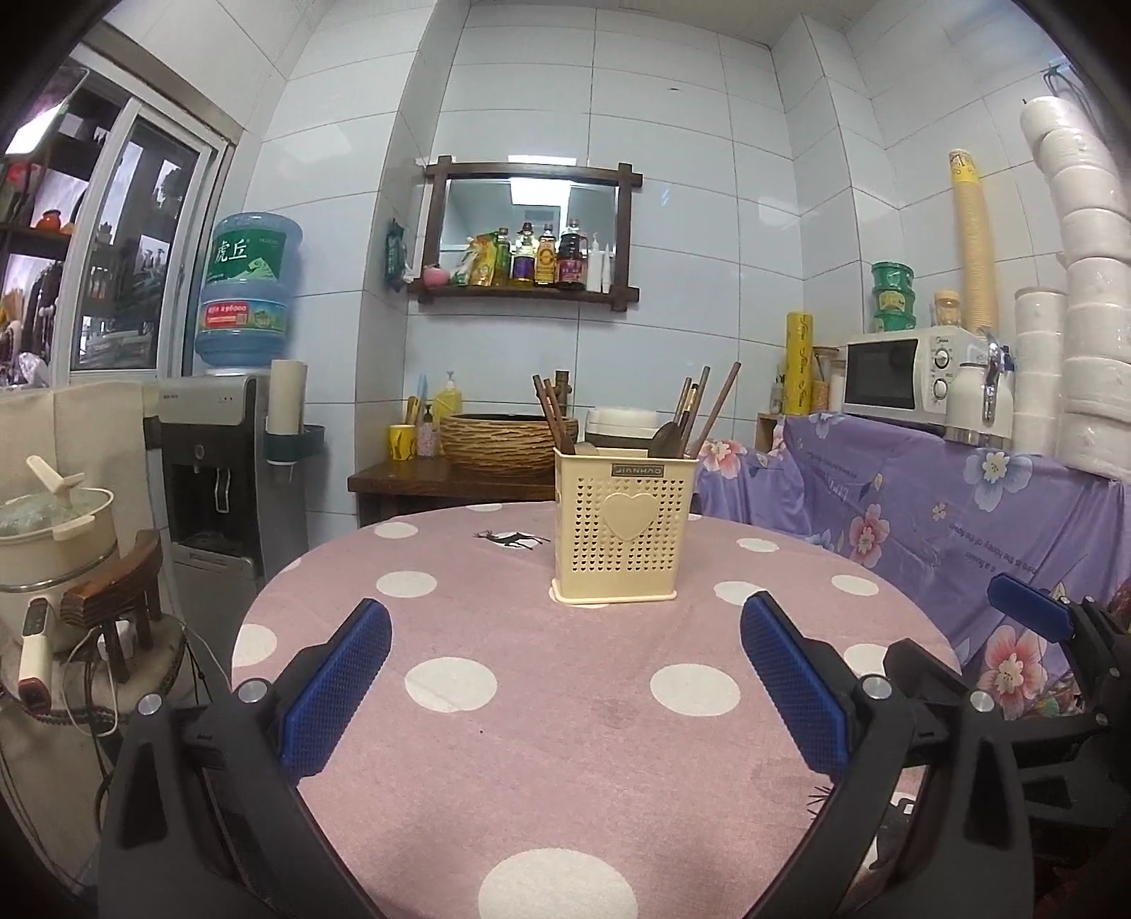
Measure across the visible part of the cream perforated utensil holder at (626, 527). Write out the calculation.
Physical size ≈ 13.1 cm
Opposite edges: (556, 524), (683, 528)
Size in the image = √((683 - 556)² + (528 - 524)²) = 127 px
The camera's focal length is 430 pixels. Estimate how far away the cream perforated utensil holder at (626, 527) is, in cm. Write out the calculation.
Distance from the camera = focal length × physical size / size in the image = 430 × 13.1 / 127 = 44.4 cm
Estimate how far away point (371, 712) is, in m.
0.239
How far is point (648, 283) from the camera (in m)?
1.386
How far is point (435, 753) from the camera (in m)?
0.213
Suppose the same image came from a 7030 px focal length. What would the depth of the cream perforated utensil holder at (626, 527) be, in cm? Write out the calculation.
Distance from the camera = focal length × physical size / size in the image = 7030 × 13.1 / 127 = 725.1 cm
